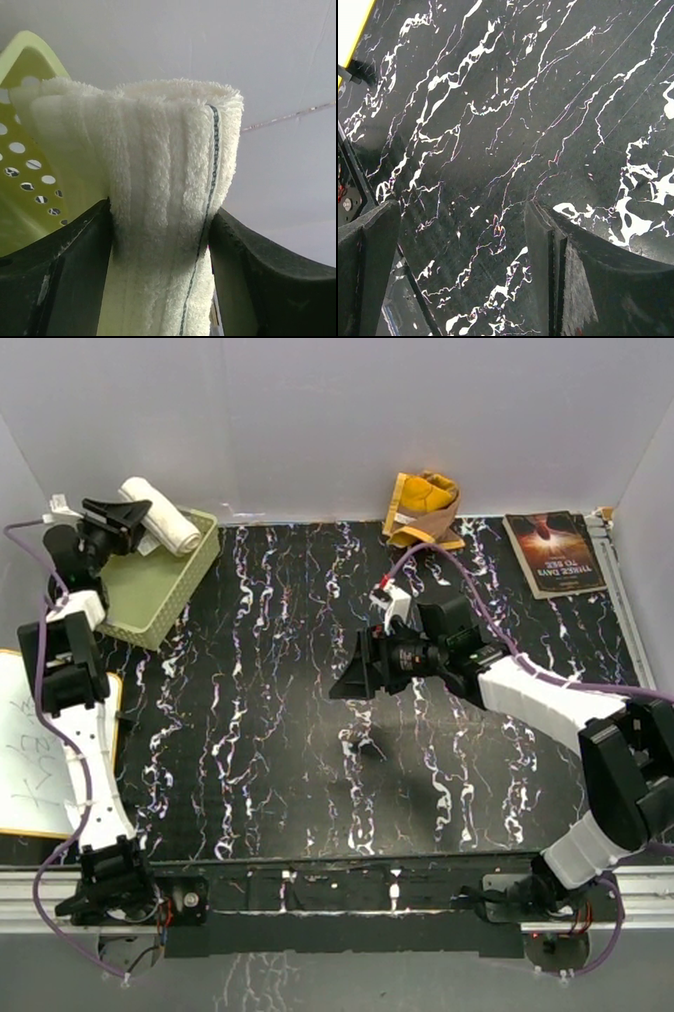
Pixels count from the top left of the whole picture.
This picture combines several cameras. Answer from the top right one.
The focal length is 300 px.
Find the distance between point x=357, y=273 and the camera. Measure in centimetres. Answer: 8.9
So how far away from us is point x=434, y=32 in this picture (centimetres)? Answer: 36.1
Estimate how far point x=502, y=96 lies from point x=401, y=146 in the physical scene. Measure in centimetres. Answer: 16.5
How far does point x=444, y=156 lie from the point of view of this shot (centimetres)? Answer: 33.9
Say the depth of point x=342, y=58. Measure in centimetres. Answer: 43.1
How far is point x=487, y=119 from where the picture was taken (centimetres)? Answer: 30.6
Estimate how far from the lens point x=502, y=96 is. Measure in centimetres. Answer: 29.6
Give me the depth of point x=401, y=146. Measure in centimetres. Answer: 38.7
